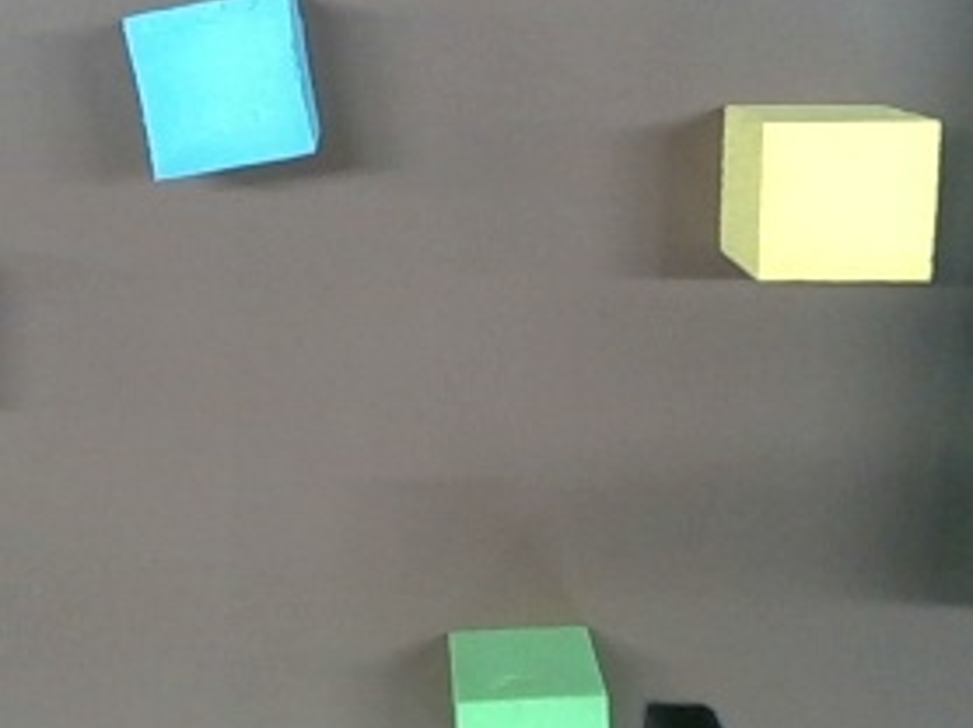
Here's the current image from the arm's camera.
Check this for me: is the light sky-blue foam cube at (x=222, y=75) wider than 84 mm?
no

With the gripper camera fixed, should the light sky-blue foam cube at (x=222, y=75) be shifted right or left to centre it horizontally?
right

